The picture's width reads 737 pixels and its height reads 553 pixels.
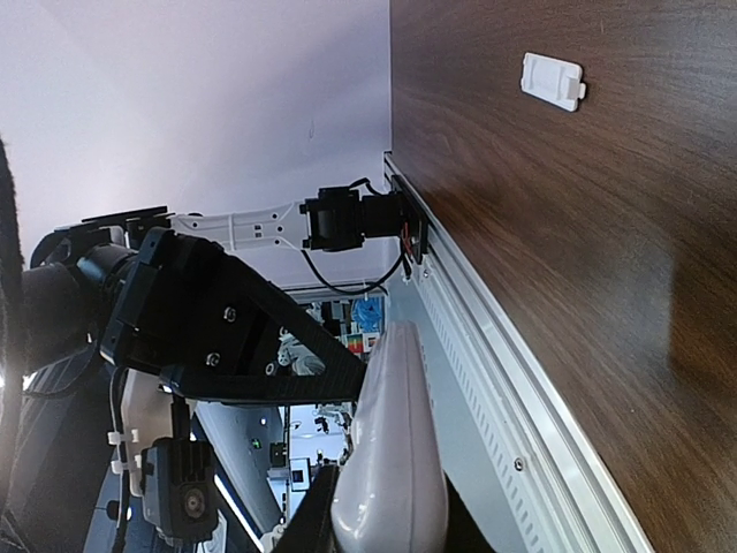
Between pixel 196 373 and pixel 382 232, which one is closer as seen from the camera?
pixel 196 373

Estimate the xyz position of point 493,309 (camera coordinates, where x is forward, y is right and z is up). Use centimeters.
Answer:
(29.7, 9.4, -2.8)

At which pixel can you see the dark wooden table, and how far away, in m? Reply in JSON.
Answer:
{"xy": [553, 254], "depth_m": 0.205}

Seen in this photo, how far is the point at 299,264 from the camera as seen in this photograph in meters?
0.807

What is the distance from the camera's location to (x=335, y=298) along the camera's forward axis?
0.844 m

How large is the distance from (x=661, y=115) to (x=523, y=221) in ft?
0.423

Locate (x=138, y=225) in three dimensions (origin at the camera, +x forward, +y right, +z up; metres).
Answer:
(0.444, -0.306, 0.064)

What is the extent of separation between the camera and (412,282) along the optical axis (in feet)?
1.886

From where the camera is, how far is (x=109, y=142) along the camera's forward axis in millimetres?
624

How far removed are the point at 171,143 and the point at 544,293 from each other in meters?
0.701

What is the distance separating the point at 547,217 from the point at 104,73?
0.790 m

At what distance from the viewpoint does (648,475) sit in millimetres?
125

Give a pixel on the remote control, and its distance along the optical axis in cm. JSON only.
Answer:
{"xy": [393, 462], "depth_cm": 6.8}

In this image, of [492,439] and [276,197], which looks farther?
[276,197]

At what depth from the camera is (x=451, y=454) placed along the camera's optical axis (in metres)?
0.423

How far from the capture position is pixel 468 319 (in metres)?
0.357

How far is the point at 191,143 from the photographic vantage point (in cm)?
65.5

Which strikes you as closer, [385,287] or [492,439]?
[492,439]

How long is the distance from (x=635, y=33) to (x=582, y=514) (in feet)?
0.790
